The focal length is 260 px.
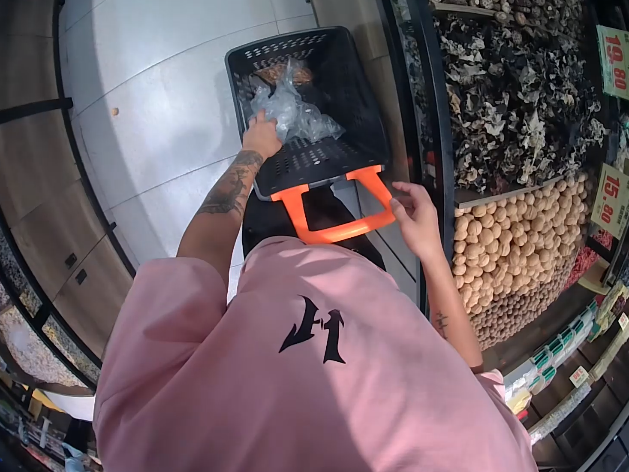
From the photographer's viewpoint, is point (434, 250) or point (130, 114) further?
point (130, 114)

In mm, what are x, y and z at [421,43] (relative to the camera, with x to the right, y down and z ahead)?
(185, -341, 345)

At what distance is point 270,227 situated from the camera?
593 mm

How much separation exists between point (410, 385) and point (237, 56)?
2.807 feet

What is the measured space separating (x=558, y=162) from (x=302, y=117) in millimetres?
905

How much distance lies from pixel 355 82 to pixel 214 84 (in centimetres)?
72.3

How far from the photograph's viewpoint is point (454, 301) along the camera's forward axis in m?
0.367

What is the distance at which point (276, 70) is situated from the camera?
91.4cm

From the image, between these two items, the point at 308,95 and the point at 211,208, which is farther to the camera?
the point at 308,95

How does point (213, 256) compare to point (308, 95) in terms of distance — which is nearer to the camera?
point (213, 256)

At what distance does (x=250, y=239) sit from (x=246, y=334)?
41.7 centimetres

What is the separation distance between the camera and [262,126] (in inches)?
21.20

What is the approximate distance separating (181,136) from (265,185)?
750 mm

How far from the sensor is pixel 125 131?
1.061 metres

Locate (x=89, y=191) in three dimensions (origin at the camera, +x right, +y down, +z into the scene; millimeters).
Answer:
(-1398, -251, 1159)

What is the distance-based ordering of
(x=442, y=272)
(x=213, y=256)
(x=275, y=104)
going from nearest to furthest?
(x=213, y=256), (x=442, y=272), (x=275, y=104)

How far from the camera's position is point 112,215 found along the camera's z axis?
49.72 inches

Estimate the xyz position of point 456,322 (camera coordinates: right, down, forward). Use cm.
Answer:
(22.7, 14.3, 36.3)

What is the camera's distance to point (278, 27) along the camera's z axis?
953 mm

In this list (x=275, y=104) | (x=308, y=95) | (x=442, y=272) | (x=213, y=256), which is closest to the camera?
(x=213, y=256)

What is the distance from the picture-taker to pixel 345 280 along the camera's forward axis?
13.34 inches

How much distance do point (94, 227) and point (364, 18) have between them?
158.6 centimetres

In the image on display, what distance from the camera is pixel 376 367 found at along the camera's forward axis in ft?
0.642
